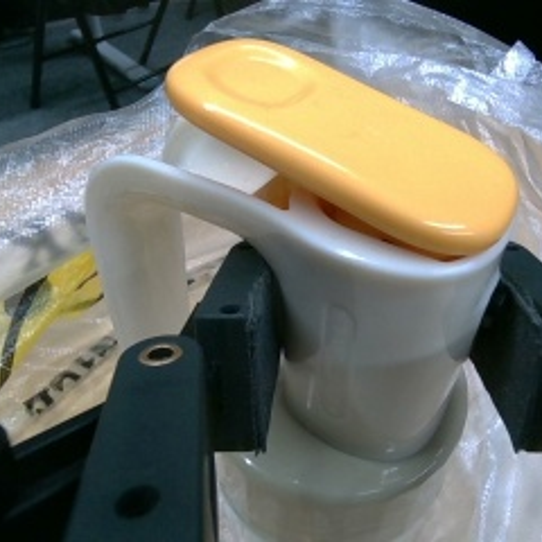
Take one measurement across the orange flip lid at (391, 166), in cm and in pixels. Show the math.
True size ≈ 6.3 cm
Edge pixels: (181, 61), (508, 225)
Size in the image = √((508 − 181)² + (225 − 61)²) = 366 px
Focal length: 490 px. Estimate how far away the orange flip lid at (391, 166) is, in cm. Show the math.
Depth = focal length × true size / size in the image = 490 × 6.3 / 366 = 8.4 cm
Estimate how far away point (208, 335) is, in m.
0.075
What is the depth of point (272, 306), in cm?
8.9
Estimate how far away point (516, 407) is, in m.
0.085
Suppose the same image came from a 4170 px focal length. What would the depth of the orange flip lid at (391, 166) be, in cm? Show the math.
Depth = focal length × true size / size in the image = 4170 × 6.3 / 366 = 71.8 cm
